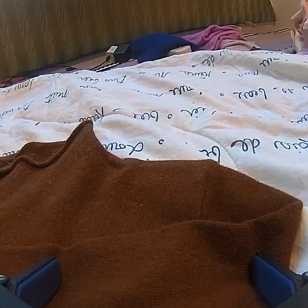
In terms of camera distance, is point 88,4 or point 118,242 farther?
point 88,4

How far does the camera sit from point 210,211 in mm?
156

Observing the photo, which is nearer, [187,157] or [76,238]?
[76,238]

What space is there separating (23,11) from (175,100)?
36.79 inches

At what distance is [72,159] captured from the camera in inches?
8.81

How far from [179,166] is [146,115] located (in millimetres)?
122

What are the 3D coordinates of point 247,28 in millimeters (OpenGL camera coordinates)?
(484, 677, -1406)

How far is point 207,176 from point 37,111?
0.281 meters

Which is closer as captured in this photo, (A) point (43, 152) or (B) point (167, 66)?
(A) point (43, 152)

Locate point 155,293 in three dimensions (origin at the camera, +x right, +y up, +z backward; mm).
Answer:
(1, -64, -123)

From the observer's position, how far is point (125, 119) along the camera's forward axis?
11.54 inches

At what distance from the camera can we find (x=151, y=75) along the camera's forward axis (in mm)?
391

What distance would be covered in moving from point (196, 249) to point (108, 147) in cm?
15.0

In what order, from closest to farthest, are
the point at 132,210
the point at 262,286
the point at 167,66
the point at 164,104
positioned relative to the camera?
the point at 262,286 < the point at 132,210 < the point at 164,104 < the point at 167,66

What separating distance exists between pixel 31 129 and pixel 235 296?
0.941ft

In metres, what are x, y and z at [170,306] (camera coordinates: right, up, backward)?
(0.007, -0.068, -0.119)

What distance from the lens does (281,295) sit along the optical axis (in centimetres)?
8.9

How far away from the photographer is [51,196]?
0.635 feet

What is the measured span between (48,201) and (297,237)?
15.8cm

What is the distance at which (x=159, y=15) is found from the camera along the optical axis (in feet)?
4.180

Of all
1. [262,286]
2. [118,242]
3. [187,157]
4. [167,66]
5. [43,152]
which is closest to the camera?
[262,286]

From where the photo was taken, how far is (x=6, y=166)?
25.1 cm

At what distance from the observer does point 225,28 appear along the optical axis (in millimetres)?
871
